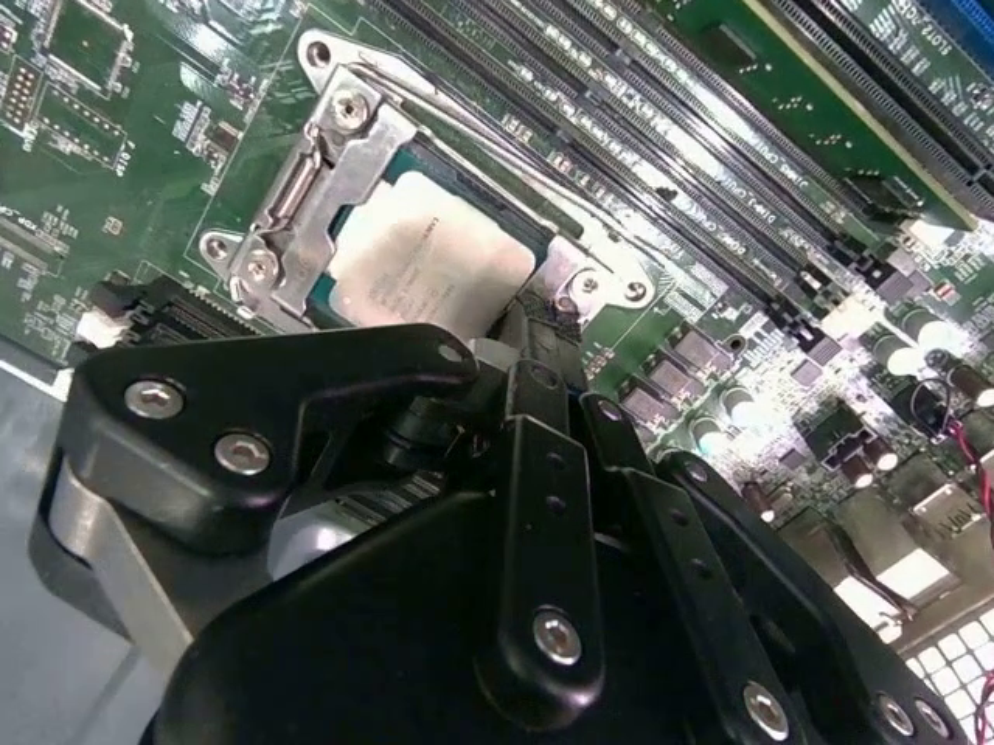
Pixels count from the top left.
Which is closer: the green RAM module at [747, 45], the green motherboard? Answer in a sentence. In the comparison between the green RAM module at [747, 45] and the green motherboard, the closer to the camera is the green RAM module.
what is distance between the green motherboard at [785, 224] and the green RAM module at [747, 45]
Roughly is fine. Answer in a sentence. In the real scene, the green motherboard at [785, 224] and the green RAM module at [747, 45] are separated by 5 centimetres, point to point.
